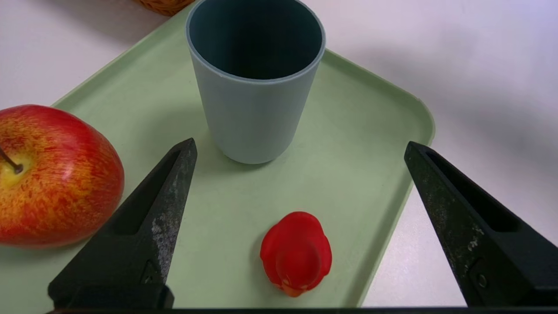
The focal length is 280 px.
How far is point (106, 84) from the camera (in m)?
0.24
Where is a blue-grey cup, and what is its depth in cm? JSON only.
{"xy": [253, 87], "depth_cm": 13.1}
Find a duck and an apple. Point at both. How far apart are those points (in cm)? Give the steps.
Duck: at (296, 253), depth ≈ 15.5 cm
Apple: at (52, 175), depth ≈ 13.8 cm
Offset across the image ≈ 13.0 cm
Depth offset = 15.5 - 13.8 = 1.7 cm
Straight-line distance = sqrt(offset across the image^2 + depth offset^2) = sqrt(13.0^2 + 1.7^2) = 13.1 cm
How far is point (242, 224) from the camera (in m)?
0.20
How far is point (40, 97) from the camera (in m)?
0.23
